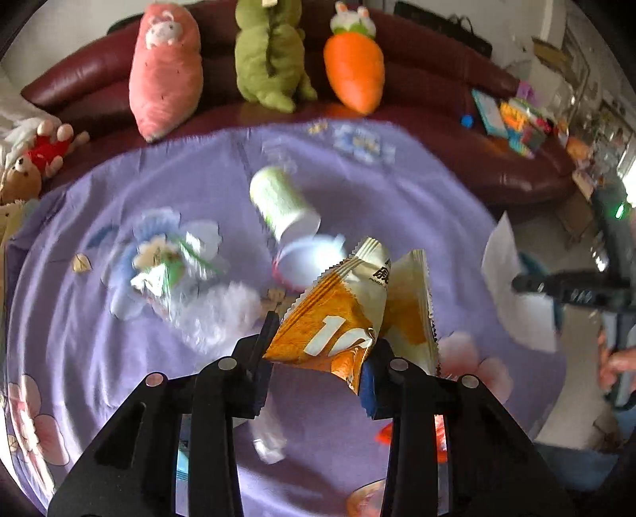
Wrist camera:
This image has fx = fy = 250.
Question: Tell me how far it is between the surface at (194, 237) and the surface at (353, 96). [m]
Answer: 0.759 metres

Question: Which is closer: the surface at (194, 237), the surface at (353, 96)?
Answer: the surface at (194, 237)

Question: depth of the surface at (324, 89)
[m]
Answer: 0.729 metres

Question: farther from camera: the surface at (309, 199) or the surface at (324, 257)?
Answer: the surface at (309, 199)

